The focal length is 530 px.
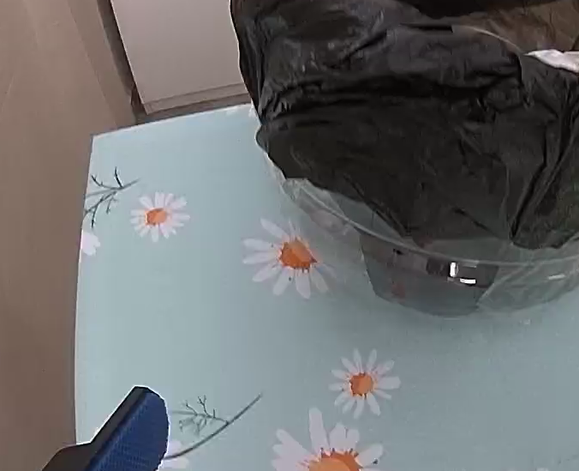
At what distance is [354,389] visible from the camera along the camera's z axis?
274 mm

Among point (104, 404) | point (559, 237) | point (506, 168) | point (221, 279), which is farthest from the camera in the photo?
point (221, 279)

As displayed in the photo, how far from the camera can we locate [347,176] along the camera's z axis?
16.4 centimetres

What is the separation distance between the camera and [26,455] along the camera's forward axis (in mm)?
530

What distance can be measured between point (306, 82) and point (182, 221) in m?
0.222

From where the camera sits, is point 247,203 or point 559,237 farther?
point 247,203

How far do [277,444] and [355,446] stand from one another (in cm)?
4.1

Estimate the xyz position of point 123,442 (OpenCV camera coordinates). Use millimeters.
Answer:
(-33, 39, 94)

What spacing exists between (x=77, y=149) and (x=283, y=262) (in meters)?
0.705

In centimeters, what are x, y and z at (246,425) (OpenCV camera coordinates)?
(-2.5, 10.0, 26.8)

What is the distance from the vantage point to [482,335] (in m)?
0.283

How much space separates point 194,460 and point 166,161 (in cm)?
21.5

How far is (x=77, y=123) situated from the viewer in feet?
2.972

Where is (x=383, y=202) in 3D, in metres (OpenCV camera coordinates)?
(0.029, -0.010, 0.162)

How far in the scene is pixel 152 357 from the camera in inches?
11.63

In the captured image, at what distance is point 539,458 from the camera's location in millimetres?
238

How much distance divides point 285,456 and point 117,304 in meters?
0.140

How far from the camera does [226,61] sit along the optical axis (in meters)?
1.418

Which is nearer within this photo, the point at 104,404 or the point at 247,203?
the point at 104,404

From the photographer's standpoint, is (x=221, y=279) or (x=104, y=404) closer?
(x=104, y=404)

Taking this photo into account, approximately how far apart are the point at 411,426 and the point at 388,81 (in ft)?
0.641

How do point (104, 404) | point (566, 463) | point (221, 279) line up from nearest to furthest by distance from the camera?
point (566, 463), point (104, 404), point (221, 279)

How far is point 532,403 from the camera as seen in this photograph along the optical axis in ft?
0.839
